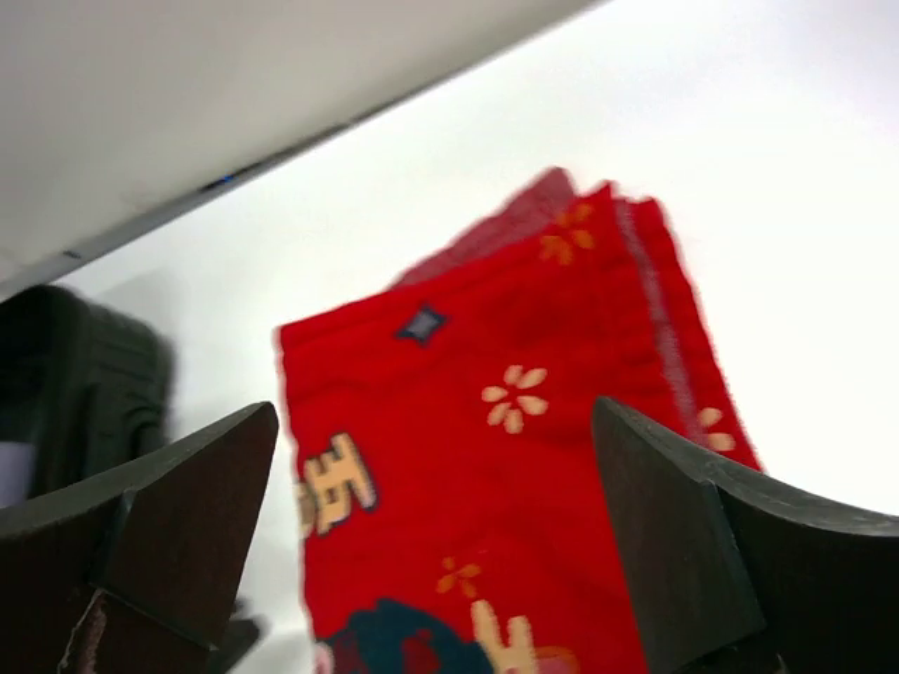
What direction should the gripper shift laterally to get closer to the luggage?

Left.

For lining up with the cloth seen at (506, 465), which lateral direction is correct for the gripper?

Right.

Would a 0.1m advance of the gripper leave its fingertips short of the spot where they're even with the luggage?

Yes.

